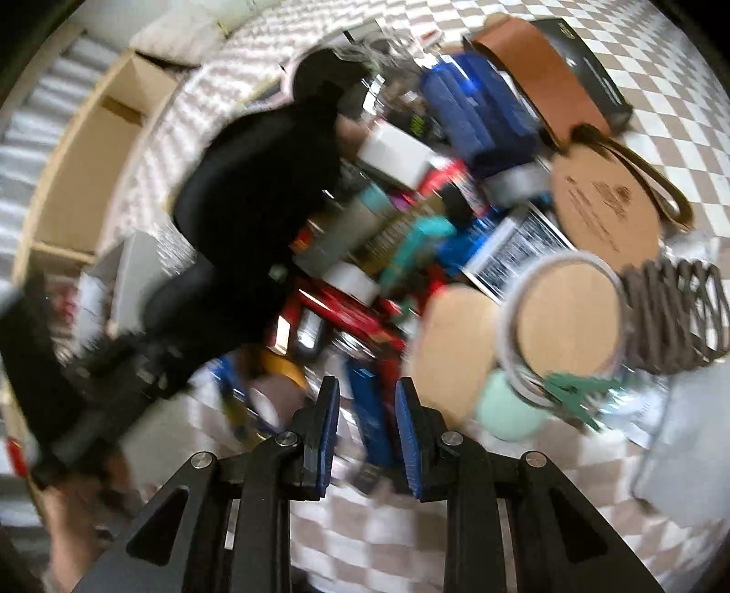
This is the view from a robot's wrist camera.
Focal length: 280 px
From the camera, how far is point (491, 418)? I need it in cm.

Close to 16.1 centimeters.

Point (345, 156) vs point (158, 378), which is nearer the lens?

Point (158, 378), I think.

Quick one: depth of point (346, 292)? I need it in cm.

Roughly 19.1 centimeters.

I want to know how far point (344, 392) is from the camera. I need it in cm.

The depth is 20.2 centimeters.

